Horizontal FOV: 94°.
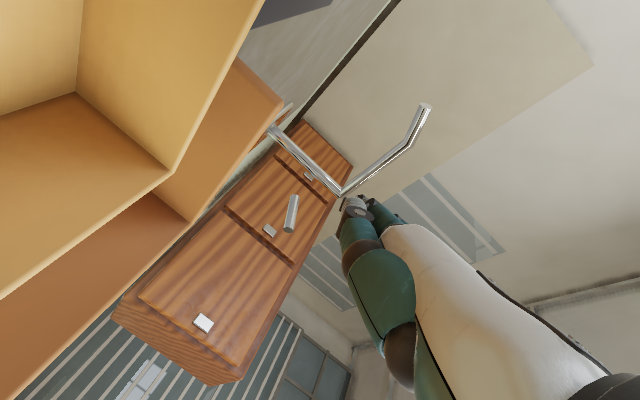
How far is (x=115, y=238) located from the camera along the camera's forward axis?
0.748 ft

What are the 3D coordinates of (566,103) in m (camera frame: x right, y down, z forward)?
(1.218, -0.477, 1.487)

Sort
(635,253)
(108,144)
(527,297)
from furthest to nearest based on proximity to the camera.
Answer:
(527,297), (635,253), (108,144)

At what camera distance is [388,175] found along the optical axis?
1970mm

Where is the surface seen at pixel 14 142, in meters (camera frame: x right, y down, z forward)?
(-0.126, -0.024, 0.124)

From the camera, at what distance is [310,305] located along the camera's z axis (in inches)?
134.21

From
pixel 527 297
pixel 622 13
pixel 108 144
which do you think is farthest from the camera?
pixel 527 297

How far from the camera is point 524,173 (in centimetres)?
175.2

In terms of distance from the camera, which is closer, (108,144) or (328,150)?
(108,144)

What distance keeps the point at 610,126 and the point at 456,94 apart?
2.463 feet

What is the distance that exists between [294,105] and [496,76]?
42.45 inches

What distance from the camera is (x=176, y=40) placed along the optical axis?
0.375 ft

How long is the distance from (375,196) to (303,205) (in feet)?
2.519

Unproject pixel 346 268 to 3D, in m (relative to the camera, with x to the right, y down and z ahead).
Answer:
(0.011, 0.029, 0.129)

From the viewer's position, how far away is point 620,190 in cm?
163.0

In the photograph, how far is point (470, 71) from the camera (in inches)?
57.92

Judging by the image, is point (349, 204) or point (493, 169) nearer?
point (349, 204)

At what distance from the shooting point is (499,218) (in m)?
1.974

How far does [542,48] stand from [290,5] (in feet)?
5.283

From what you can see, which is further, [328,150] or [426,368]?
[328,150]

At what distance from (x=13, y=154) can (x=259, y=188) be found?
126.7 cm

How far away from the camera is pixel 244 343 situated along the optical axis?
3.311 ft

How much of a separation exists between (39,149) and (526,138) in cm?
198.4
